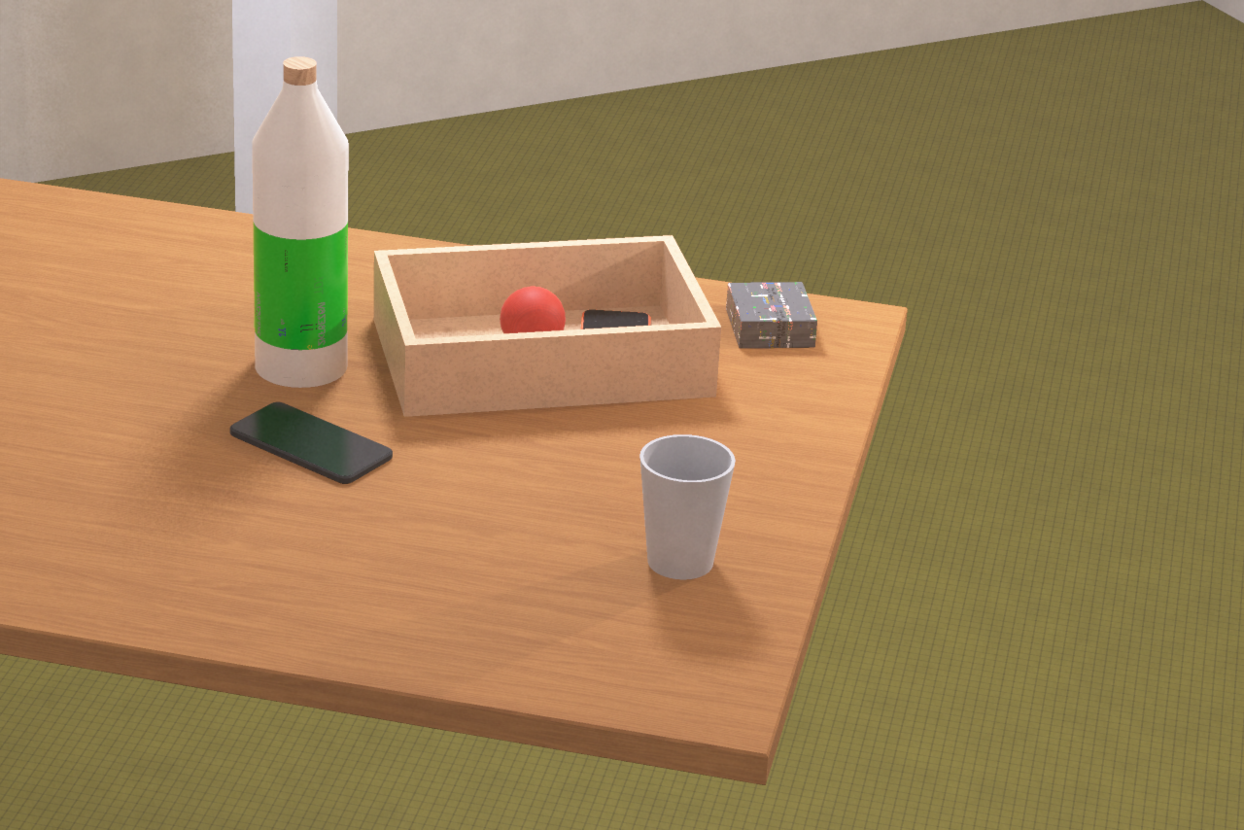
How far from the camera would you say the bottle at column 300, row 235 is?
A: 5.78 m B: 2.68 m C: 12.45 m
B
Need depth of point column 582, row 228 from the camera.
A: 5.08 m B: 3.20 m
A
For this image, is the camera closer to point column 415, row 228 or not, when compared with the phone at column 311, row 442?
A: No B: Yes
A
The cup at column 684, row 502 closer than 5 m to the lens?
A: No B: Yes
B
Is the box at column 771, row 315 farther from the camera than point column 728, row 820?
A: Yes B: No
B
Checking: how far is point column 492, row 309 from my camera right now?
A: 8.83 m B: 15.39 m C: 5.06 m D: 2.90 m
D
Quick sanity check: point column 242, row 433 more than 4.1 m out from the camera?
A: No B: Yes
A
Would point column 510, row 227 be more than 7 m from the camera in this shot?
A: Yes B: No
B
